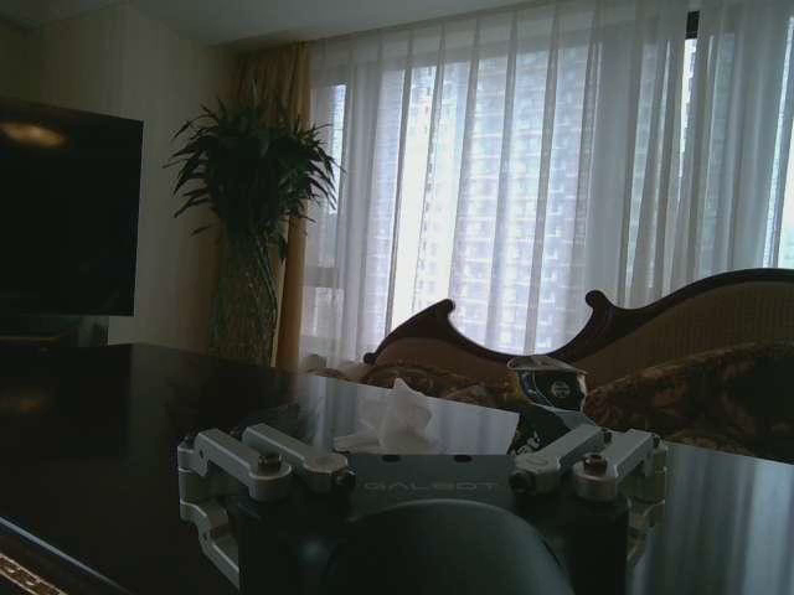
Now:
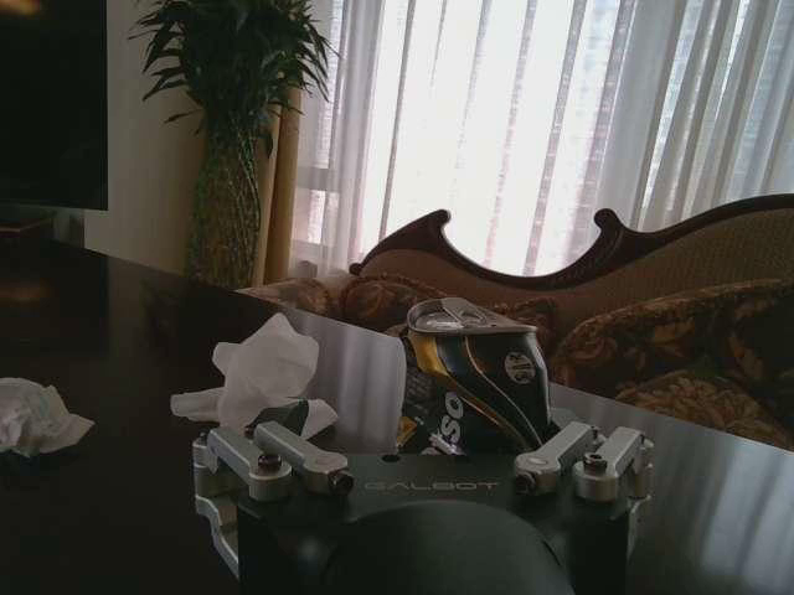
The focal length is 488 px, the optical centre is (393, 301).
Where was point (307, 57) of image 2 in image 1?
[316, 173]
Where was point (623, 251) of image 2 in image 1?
[614, 327]
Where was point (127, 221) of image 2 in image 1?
[146, 325]
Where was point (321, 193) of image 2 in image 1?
[328, 290]
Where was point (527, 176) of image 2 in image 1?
[519, 265]
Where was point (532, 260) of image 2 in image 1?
[531, 341]
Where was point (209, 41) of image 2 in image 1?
[233, 166]
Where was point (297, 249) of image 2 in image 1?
[306, 344]
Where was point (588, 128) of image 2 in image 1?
[568, 220]
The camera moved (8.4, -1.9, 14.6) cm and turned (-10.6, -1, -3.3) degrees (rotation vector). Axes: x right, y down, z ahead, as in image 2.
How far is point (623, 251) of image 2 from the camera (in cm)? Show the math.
In image 1: (614, 327)
Lens distortion: small
Without the rotation = (614, 327) rotated by (10.6, 1, 3.3) degrees = (626, 249)
Parallax in x = 626 − 623 = 3 px, too small to triangulate
Estimated depth ≈ 148.3 cm
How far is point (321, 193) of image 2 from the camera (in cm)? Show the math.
In image 1: (328, 290)
Lens distortion: small
Without the rotation = (328, 290) rotated by (10.6, 1, 3.3) degrees = (339, 195)
Parallax in x = 339 − 321 = 18 px
Pixels from centre = 339 − 393 = -54 px
Depth = (focal length × move right − pixels from centre × move ahead) / parallax = (488 × 8.4 − (-54) × 14.6) / 18 = (4099.2 − (-788.4)) / 18 = 4887.6 / 18 = 271.5 cm
